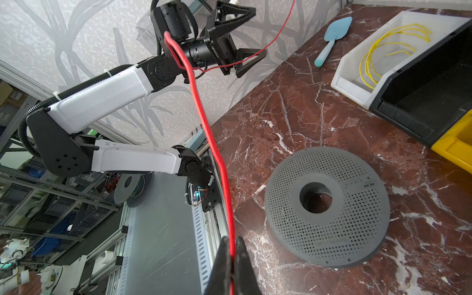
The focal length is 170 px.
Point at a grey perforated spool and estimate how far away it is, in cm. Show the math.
Pixel: (336, 238)
Opposite edges: (312, 262), (341, 149)
Apparent size = √((341 - 312)² + (262 - 149)²) = 117 px
True size ≈ 19.2 cm
Distance from the camera = focal length × true size / apparent size = 170 × 19.2 / 117 = 27.9 cm
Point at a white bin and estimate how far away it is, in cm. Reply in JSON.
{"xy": [346, 82], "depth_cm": 40.6}
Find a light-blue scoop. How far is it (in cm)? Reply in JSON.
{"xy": [336, 31], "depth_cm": 55.5}
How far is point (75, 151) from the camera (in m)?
0.306
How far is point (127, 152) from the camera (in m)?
0.380
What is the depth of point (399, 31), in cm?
36.1
